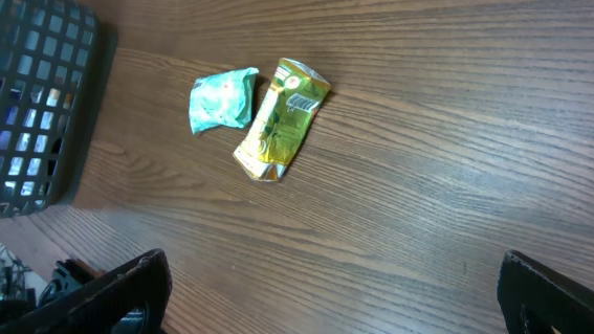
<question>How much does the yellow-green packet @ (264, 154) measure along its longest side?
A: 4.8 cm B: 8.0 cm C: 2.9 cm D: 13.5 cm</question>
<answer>D</answer>
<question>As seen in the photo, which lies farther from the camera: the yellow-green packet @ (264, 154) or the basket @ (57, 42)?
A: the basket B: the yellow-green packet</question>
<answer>A</answer>
